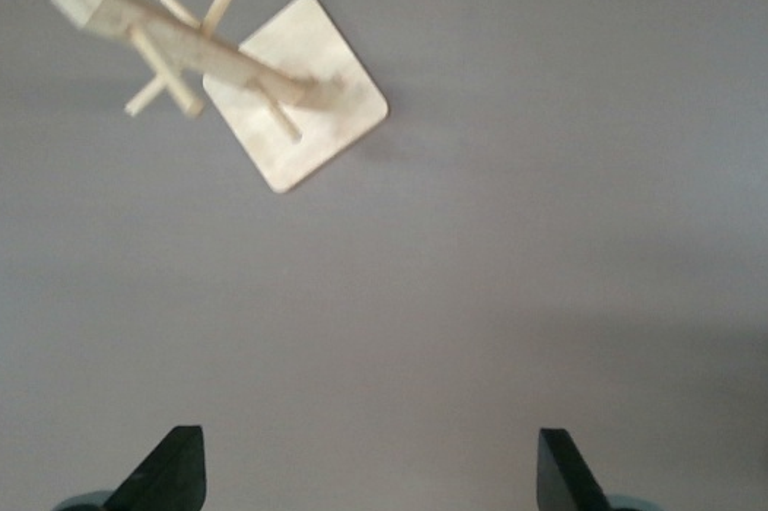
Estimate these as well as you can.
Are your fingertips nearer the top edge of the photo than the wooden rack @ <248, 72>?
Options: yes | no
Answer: no
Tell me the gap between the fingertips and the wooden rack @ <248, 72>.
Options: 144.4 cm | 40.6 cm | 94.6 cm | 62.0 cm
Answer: 40.6 cm
